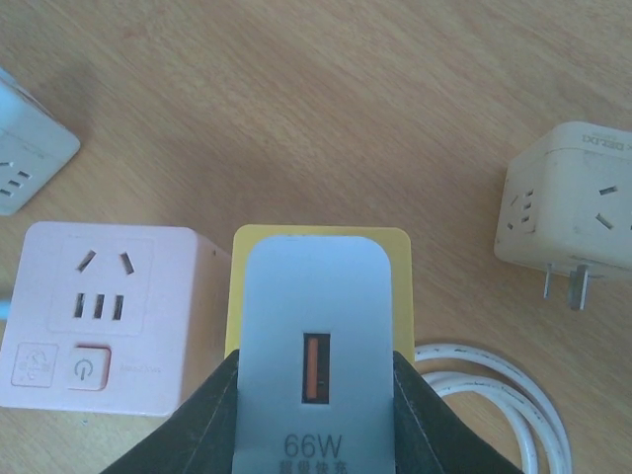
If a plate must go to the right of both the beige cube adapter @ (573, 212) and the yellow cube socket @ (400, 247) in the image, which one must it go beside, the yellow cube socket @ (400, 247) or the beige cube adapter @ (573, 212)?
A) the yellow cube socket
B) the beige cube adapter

B) the beige cube adapter

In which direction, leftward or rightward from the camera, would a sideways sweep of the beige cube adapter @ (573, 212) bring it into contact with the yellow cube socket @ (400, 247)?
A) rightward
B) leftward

B) leftward

